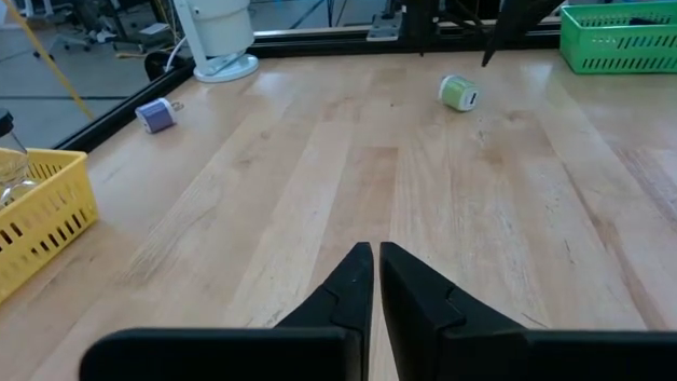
**Question:** Find the distance between the surface at (53, 220) and the camera.
**Answer:** 256 mm

**Question:** What's the distance to the surface at (318, 114) from the camera position?
**Answer:** 412 mm

**Question:** Is the surface at (493, 185) nearer the camera than the surface at (98, 305), or is it the reverse?
**Answer:** The surface at (98, 305)

**Question:** ok so the surface at (412, 315) and the surface at (53, 94), which one is further away from the camera in this shot
**Answer:** The surface at (53, 94)

**Question:** Let me know the depth of the surface at (189, 355).
**Answer:** 35 mm

